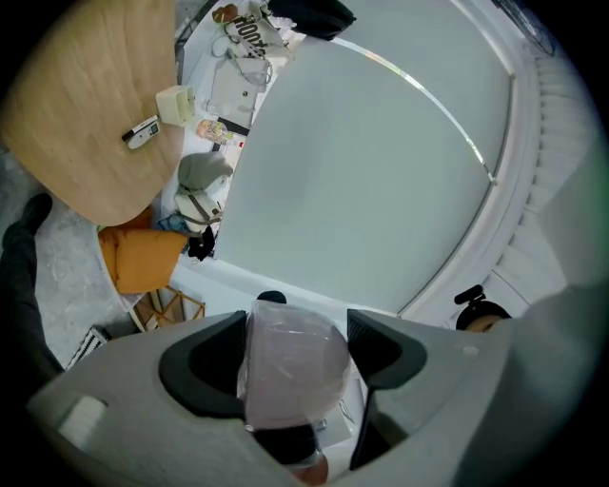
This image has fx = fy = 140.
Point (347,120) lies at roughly 0.680 m from the camera.
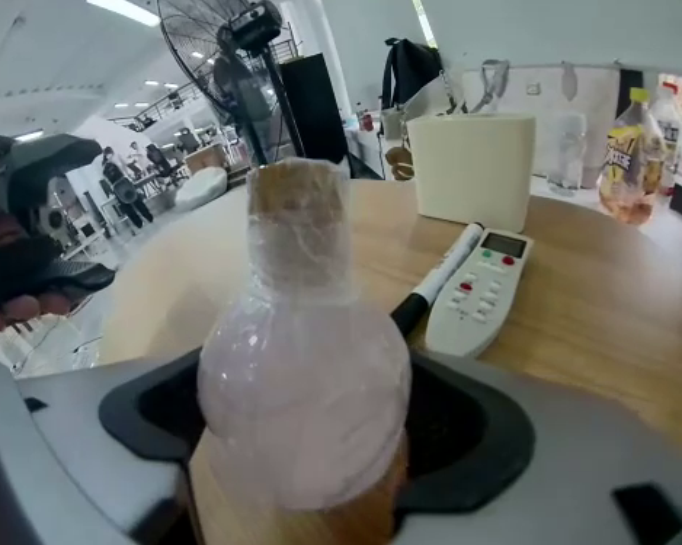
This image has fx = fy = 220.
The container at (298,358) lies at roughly 0.075 m from the camera.
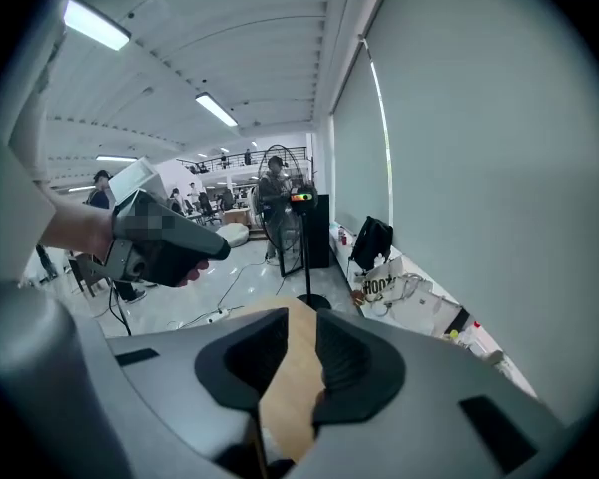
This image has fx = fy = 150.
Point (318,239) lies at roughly 2.144 m from the camera.
